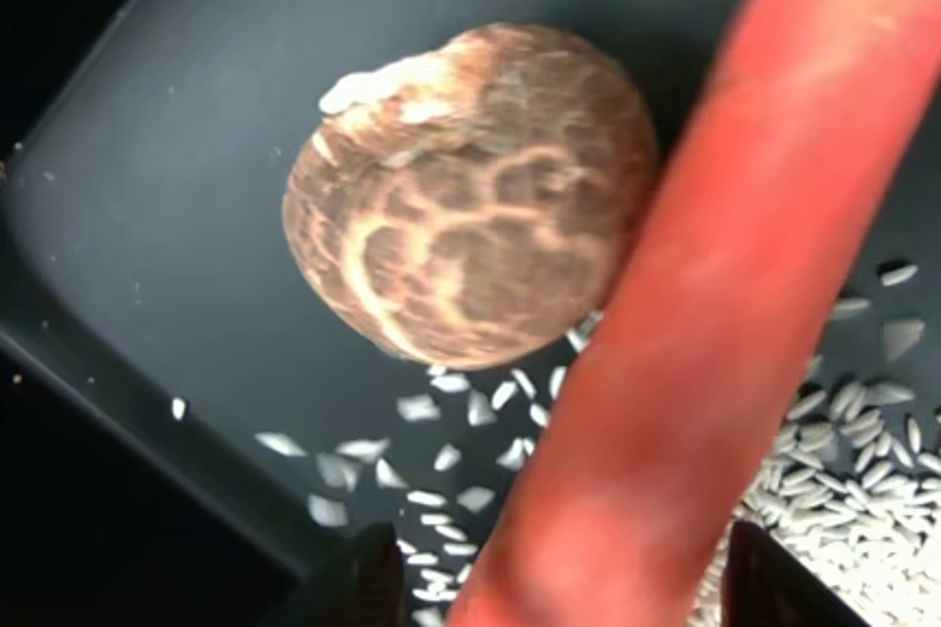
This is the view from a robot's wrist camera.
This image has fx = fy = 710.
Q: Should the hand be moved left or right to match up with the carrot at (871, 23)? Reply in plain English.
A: The carrot at (871, 23) is positioned to the gripper's right.
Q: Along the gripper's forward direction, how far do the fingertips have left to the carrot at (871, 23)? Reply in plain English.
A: Moving straight along its axis, the tool tip reaches the level of the carrot at (871, 23) after 15 mm.
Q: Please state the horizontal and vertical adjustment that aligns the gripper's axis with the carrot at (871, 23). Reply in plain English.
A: To line the gripper up with the carrot at (871, 23) in its own frame, it should move 35 mm to the right and 66 mm up.
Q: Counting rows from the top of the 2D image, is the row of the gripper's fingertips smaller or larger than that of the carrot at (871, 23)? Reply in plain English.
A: The row number is larger for the gripper's fingertips.
